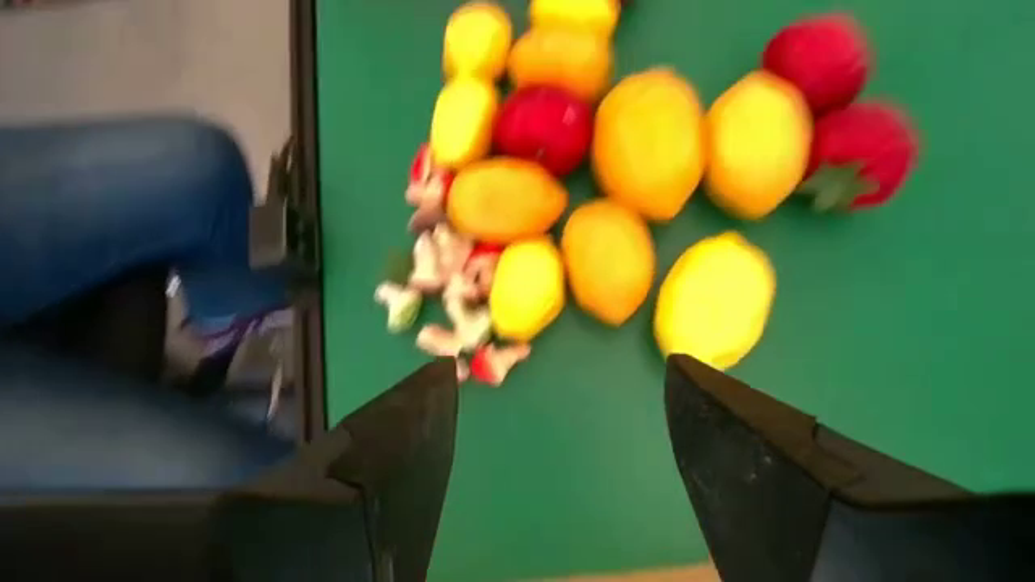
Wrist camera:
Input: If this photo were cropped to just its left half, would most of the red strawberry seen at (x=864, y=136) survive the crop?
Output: no
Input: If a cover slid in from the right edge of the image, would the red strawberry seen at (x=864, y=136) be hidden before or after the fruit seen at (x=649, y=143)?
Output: before
